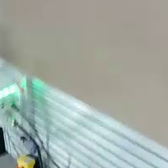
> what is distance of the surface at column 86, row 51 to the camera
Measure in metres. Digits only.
0.441
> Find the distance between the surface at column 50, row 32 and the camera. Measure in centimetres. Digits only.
49.4
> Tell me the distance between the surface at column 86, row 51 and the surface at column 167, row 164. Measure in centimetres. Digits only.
28.5
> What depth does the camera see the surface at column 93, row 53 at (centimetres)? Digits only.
43.1
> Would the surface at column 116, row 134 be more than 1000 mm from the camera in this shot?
No
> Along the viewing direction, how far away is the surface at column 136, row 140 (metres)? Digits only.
0.611
